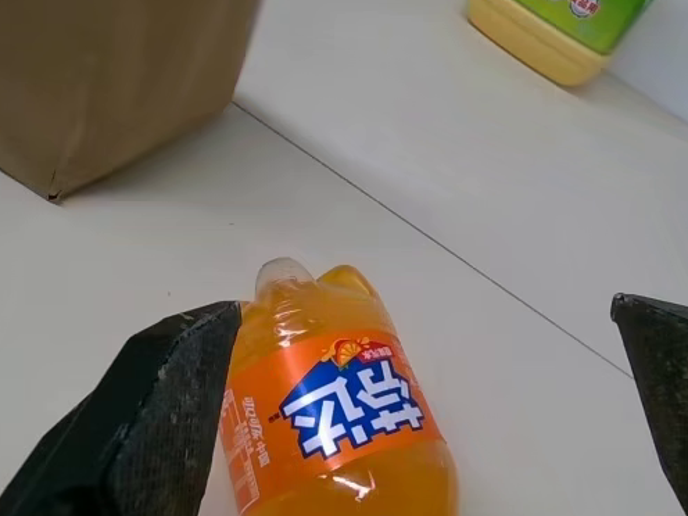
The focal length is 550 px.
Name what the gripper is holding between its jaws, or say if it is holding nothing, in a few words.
It is holding nothing.
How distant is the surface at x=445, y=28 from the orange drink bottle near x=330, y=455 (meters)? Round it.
0.45 meters
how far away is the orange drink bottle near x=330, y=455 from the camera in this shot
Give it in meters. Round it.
0.14 meters
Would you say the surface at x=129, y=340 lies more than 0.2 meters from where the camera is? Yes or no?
No
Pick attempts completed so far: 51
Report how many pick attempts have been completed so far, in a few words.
51 pick attempts
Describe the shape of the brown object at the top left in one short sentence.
It is boxy, with flat sides and a distinct corner.
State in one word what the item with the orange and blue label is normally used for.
Drinking
